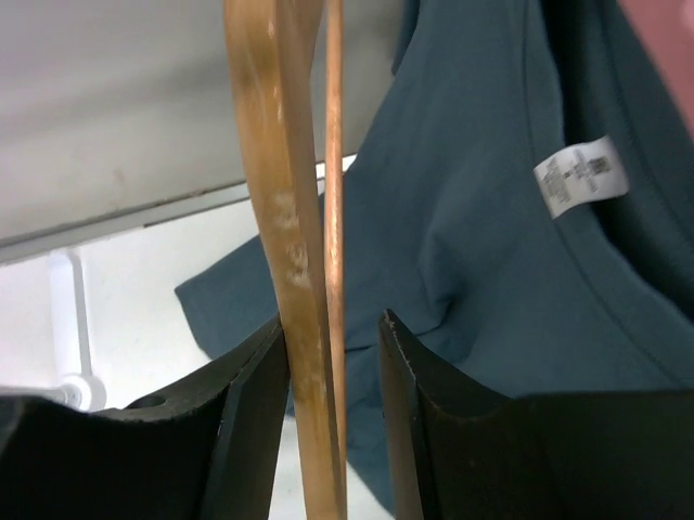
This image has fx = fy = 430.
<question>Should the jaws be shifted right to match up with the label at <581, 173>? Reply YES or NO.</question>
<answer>YES.</answer>
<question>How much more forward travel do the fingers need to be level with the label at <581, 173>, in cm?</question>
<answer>About 6 cm.</answer>
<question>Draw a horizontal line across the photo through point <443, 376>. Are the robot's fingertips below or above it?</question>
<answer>Above.</answer>
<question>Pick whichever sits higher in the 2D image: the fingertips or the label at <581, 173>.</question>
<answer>The label at <581, 173>.</answer>
